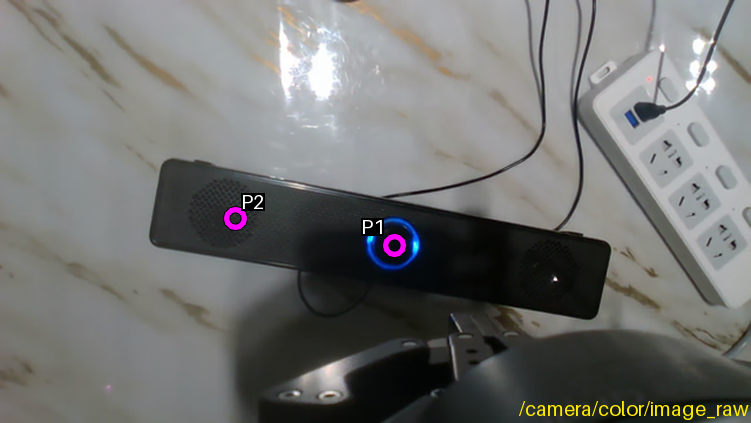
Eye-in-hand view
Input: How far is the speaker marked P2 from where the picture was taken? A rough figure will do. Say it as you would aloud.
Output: three hundred fifty millimetres
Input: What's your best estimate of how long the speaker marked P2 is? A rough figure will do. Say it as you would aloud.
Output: three hundred thirteen millimetres
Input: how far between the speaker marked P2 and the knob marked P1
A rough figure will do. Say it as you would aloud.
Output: one hundred eight millimetres
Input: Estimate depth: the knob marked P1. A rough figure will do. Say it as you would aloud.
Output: three hundred sixty-four millimetres
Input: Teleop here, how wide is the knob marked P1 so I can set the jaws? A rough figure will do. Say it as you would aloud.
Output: thirty-six millimetres
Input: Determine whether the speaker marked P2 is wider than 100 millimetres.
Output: no
